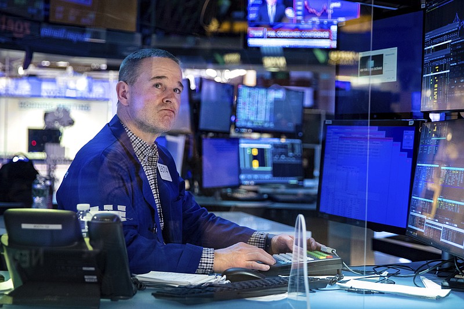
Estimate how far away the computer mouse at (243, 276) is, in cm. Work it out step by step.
Endpoints: (225, 278), (264, 275)
Physical size ≈ 11.3 cm
Size in the image = √((264 - 225)² + (278 - 275)²) = 39 px
Focal length ≈ 540 px
Distance = focal length × physical size / size in the image = 540 × 11.3 / 39 = 156.5 cm
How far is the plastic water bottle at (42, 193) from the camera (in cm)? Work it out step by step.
Endpoints: (42, 176), (41, 208)
Physical size ≈ 11.6 cm
Size in the image = √((42 - 41)² + (208 - 176)²) = 32 px
Distance = focal length × physical size / size in the image = 540 × 11.6 / 32 = 195.8 cm
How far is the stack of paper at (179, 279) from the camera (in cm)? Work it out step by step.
Endpoints: (134, 277), (224, 280)
Physical size ≈ 25.4 cm
Size in the image = √((224 - 134)² + (280 - 277)²) = 90 px
Distance = focal length × physical size / size in the image = 540 × 25.4 / 90 = 152.4 cm
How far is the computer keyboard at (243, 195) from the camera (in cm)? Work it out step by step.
Endpoints: (220, 194), (267, 196)
Physical size ≈ 36.3 cm
Size in the image = √((267 - 220)² + (196 - 194)²) = 47 px
Distance = focal length × physical size / size in the image = 540 × 36.3 / 47 = 417.1 cm
